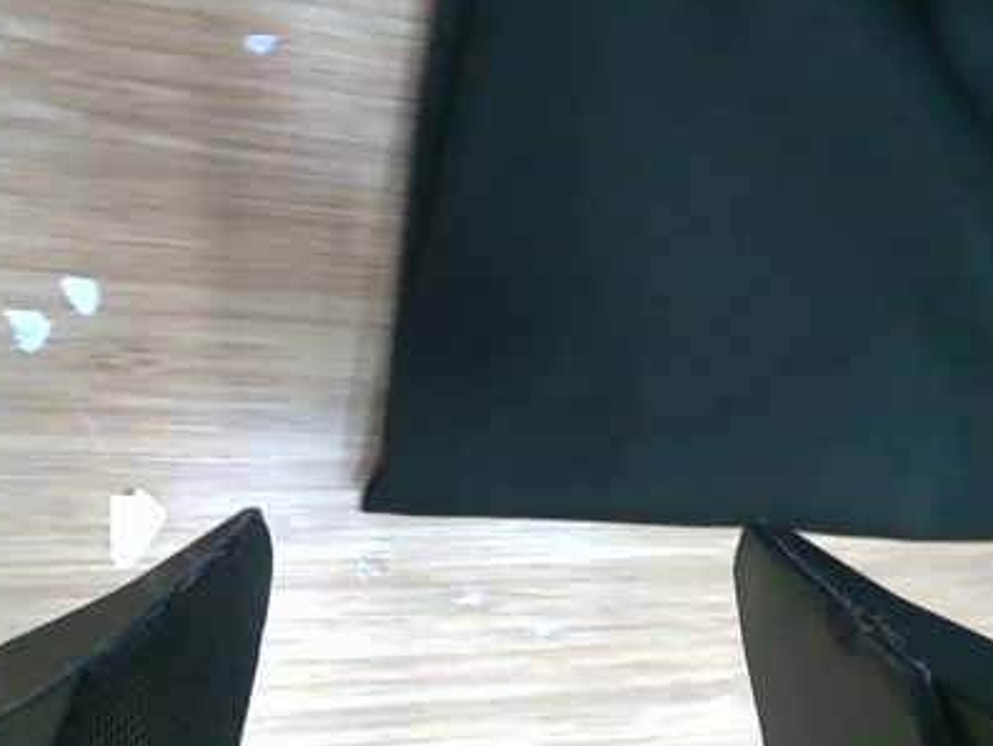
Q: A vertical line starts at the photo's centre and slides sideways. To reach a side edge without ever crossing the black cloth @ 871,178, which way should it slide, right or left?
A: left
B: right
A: A
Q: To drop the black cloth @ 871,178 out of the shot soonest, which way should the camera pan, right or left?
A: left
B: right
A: A
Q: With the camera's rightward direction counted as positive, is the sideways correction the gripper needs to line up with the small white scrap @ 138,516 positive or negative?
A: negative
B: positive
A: A
